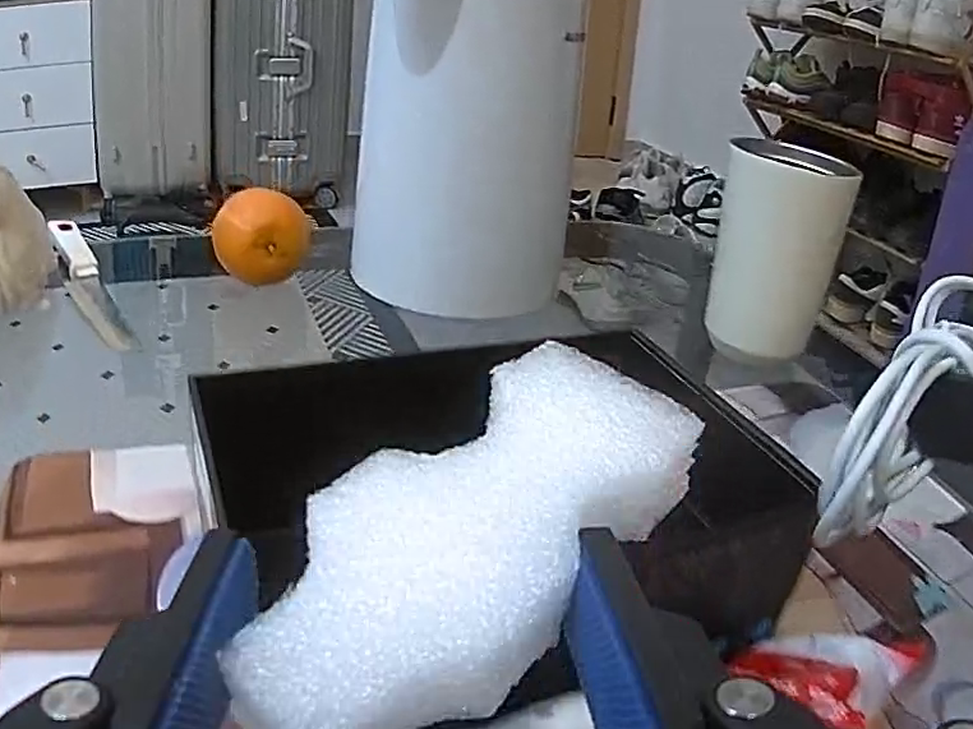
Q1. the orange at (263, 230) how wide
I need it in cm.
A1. ~6 cm.

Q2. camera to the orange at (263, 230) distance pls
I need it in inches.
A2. ~19 in.

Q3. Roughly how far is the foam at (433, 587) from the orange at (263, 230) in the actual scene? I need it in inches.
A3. ~15 in.

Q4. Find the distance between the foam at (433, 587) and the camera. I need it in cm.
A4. ~11 cm.

